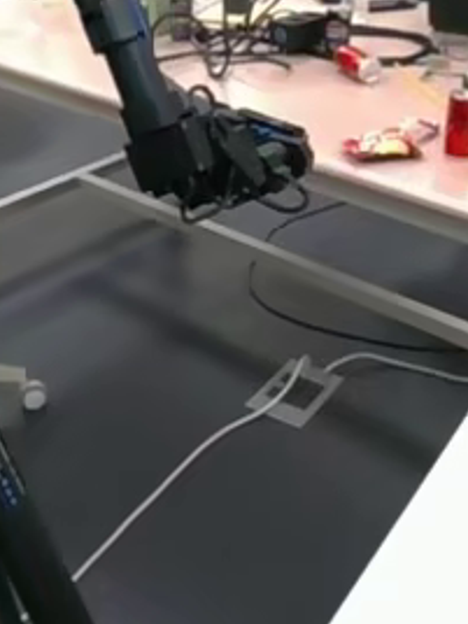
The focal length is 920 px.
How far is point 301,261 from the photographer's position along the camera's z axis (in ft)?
7.417

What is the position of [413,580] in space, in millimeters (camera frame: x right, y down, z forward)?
(114, 169, 611)

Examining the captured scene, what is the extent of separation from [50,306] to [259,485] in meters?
0.900

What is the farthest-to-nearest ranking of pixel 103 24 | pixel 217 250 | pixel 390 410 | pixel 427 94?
1. pixel 217 250
2. pixel 390 410
3. pixel 427 94
4. pixel 103 24

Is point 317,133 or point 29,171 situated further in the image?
point 29,171

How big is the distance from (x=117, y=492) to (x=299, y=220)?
51.50 inches

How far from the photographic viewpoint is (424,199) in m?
1.320

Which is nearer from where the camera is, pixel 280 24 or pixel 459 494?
pixel 459 494

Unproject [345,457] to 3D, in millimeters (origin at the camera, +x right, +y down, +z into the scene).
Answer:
(231, 297, 1962)

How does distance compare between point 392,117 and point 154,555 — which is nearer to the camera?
point 392,117

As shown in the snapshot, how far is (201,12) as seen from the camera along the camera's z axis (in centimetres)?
224.0

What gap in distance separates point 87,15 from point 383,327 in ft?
6.254

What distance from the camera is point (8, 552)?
65.8 cm

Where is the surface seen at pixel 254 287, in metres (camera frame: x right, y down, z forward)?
(0.057, -0.073, 2.557)

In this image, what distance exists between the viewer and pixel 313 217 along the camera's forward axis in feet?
9.659

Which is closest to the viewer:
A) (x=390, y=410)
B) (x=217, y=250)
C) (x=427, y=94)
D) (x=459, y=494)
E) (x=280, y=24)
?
(x=459, y=494)

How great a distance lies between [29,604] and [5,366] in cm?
151.4

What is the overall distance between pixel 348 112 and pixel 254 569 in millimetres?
840

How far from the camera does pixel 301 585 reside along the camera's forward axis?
1.681 meters

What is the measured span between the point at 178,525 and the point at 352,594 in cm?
124.2

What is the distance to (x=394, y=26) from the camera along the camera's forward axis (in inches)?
83.83

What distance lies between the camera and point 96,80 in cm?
178.1

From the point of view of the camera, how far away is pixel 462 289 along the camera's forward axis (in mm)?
2540
